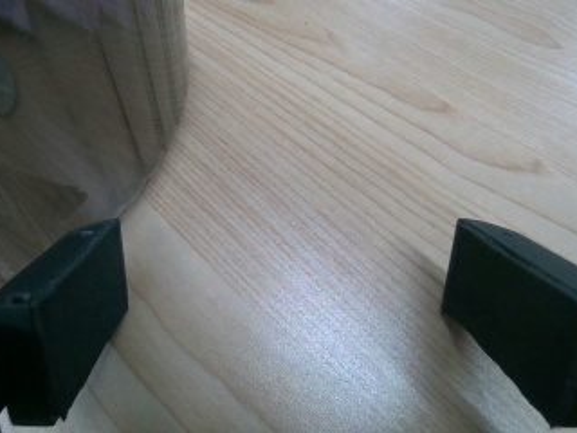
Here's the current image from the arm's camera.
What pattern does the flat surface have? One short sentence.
It has a pale wood grain with fine lines.
How far from the camera would you say the spot at pixel x=534, y=300 is? [millimetres] Format: JSON
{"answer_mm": 67}
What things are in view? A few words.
Two gripper jaws, a tabletop, a shiny curved object
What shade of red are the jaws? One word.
Black
Depth of the spot at pixel x=125, y=320 from the viewer? [millimetres] Format: JSON
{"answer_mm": 95}
How far does the point located at x=8, y=136 lie from the point of view of this shot? [millimetres] Format: JSON
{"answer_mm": 68}
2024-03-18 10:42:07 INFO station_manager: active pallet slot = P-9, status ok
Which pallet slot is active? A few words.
Slot P-9
